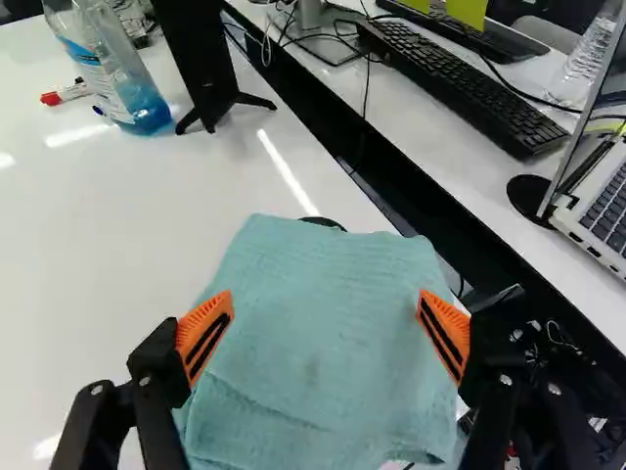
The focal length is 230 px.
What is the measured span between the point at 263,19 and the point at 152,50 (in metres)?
0.268

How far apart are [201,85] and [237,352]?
270 mm

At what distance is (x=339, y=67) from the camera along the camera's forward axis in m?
0.445

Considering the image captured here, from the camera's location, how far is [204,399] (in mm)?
164

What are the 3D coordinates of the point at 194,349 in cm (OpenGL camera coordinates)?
(-7.0, -5.7, -12.8)

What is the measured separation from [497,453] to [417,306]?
10.8 cm

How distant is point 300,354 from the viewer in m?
0.174

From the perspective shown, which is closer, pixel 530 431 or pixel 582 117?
pixel 530 431

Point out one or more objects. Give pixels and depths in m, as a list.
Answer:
- marker (66, 94): 0.376 m
- bottle (114, 78): 0.271 m
- towel (318, 318): 0.188 m

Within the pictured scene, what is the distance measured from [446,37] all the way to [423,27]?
6.7cm

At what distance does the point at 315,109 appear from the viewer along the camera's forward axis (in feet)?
1.422

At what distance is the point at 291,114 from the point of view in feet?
1.225

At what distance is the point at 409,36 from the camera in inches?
18.45

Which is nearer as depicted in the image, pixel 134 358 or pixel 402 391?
pixel 134 358

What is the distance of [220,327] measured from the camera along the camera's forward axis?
165 mm

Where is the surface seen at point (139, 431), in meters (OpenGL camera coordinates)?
(-0.068, -0.070, -0.086)

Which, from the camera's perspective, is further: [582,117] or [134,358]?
[582,117]

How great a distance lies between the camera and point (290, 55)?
45.9cm
